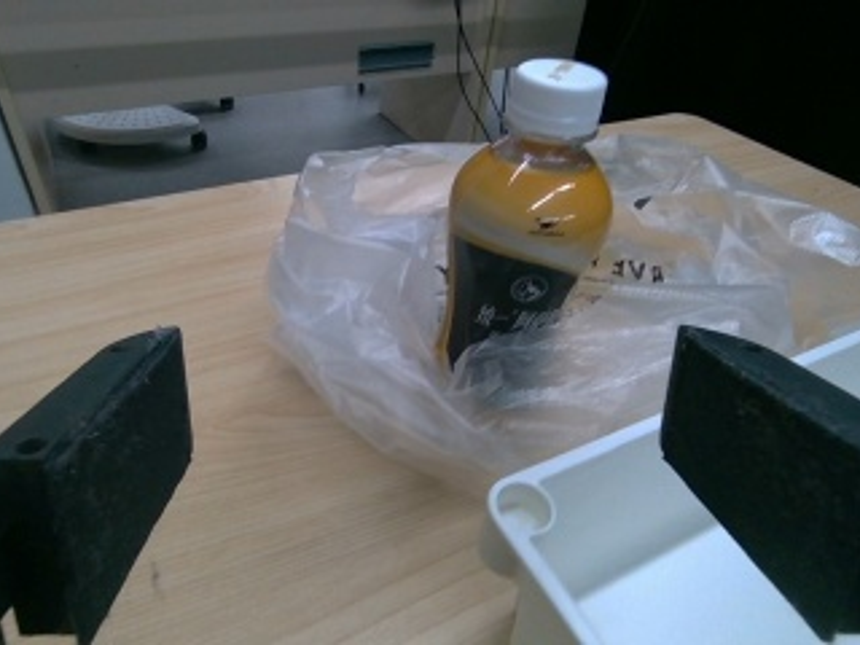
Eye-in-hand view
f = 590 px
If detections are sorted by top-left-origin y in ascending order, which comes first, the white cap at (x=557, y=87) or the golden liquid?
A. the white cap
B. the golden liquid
A

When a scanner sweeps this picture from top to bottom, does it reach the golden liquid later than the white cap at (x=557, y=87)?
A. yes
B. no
A

